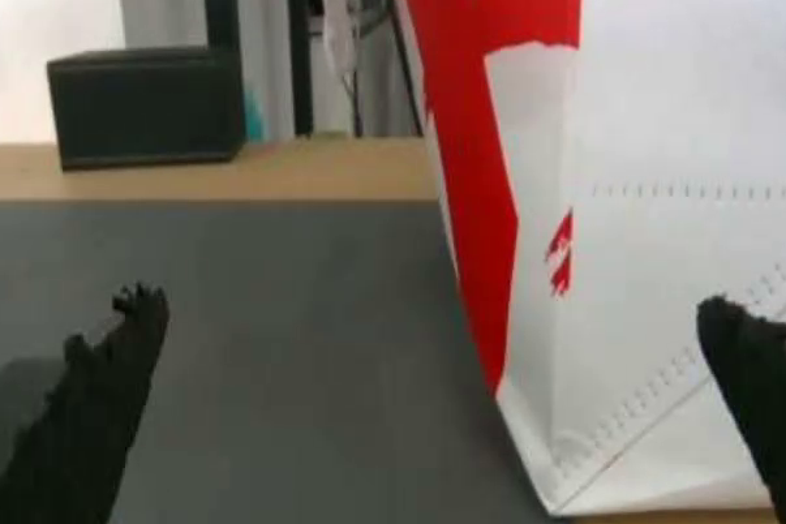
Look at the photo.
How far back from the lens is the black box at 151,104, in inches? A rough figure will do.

The z-distance from the camera to the black box at 151,104 is 29 inches.

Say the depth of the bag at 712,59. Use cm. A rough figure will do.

Looking through the camera, the bag at 712,59 is about 23 centimeters away.

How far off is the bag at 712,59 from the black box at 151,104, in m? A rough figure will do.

The straight-line distance between the black box at 151,104 and the bag at 712,59 is 0.66 meters.

